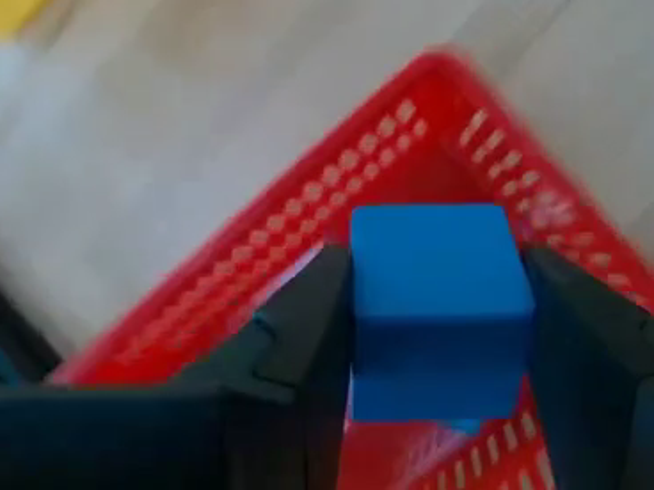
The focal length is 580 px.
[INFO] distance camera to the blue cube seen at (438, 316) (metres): 0.088
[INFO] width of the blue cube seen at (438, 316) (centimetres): 2.7
